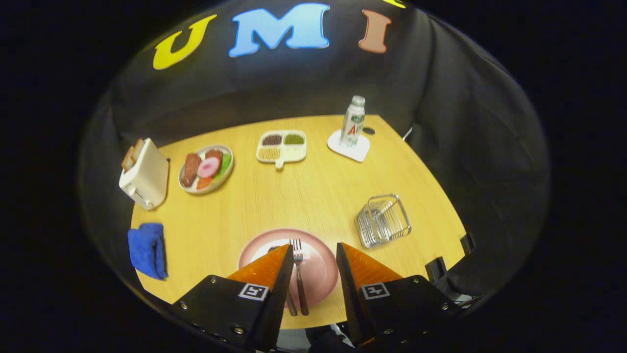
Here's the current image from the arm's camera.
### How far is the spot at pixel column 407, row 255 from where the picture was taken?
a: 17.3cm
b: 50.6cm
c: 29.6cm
c: 29.6cm

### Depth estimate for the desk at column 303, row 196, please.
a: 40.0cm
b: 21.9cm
a: 40.0cm

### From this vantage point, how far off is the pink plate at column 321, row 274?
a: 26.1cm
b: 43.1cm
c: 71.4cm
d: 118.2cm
a: 26.1cm

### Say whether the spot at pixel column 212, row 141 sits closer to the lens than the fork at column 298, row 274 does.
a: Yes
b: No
b: No

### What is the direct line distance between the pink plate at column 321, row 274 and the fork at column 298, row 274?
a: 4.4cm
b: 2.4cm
a: 4.4cm

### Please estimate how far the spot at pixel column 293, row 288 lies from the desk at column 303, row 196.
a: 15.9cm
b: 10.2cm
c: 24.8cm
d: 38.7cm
c: 24.8cm

